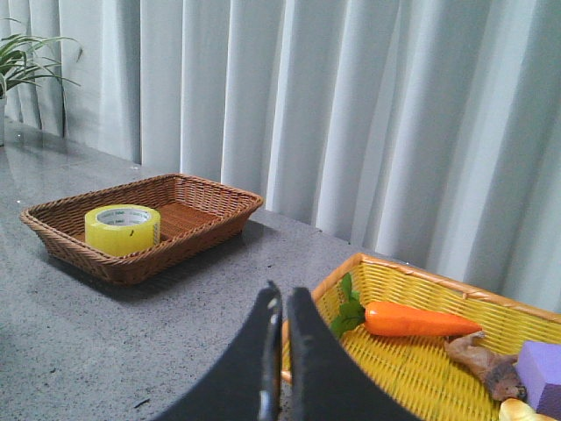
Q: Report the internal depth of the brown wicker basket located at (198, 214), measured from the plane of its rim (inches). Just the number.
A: 2.2
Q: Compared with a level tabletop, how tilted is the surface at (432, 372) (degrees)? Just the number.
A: 1
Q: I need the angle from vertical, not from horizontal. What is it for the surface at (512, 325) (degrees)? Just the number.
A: 24
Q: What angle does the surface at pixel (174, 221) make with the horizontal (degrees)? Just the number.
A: 1
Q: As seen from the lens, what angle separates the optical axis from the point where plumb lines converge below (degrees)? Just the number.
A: 69
